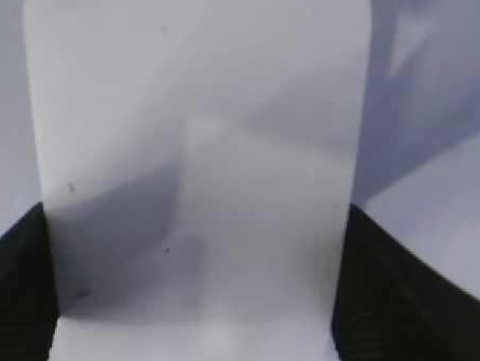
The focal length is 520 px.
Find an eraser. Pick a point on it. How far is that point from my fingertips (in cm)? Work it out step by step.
Where the fingertips would meet: pixel (193, 233), depth: about 12.1 cm
Eraser: pixel (196, 102), depth: about 9.8 cm
Ahead = object depth - fingertip depth = 9.8 - 12.1 = -2.3 cm
Right of the fingertips: about 0.1 cm
Down from the fingertips: about -3.0 cm
Total distance = sqrt(ahead^2 + right^2 + down^2) = sqrt((-2.3)^2 + 0.1^2 + (-3.0)^2) = 3.8 cm
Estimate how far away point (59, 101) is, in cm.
9.7
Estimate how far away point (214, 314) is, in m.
0.116
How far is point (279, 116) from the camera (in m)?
0.099
